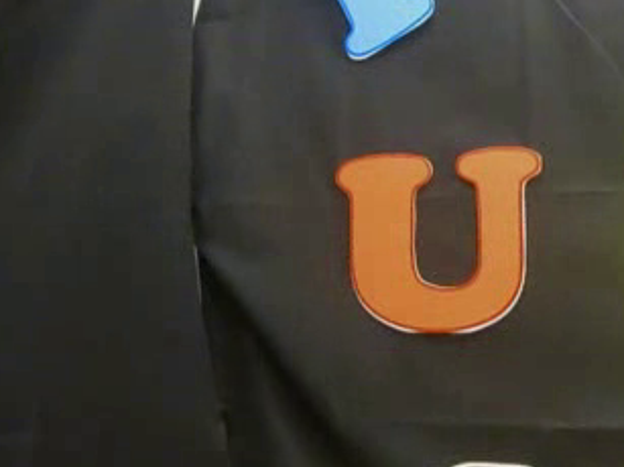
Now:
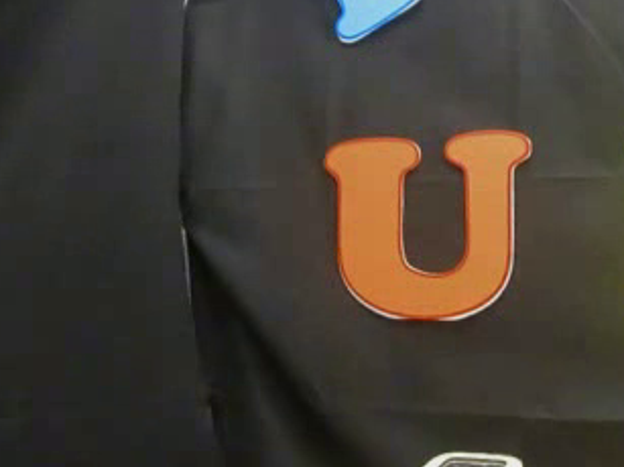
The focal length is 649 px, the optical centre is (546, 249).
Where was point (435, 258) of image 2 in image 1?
[448, 272]
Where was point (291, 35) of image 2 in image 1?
[301, 52]
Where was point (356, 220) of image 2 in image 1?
[368, 235]
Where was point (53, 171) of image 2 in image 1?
[66, 186]
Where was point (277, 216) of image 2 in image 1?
[289, 231]
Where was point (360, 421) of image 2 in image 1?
[374, 432]
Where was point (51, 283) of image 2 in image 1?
[66, 298]
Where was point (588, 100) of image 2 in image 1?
[596, 115]
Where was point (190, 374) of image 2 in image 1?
[203, 387]
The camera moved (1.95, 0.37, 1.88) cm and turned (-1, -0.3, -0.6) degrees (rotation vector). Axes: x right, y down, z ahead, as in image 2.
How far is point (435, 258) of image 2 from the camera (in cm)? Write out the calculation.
Same point in image 1: (448, 272)
Lens distortion: small
With the camera's turn undone = (448, 272) rotated by (1, 0.3, 0.6) degrees = (451, 260)
Disparity in x = 451 - 435 = 16 px
Pixels from centre = 451 - 546 = -95 px
Depth = (focal length * move right - pixels from centre * move ahead) / disparity = (649 * 1.95 - (-95) * 1.88) / 16 = (1265.55 - (-178.6)) / 16 = 1444.15 / 16 = 90.3 cm
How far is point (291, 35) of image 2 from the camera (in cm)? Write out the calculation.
Same point in image 1: (301, 52)
Lens distortion: too large to triangulate
Estimated depth: about 94.7 cm
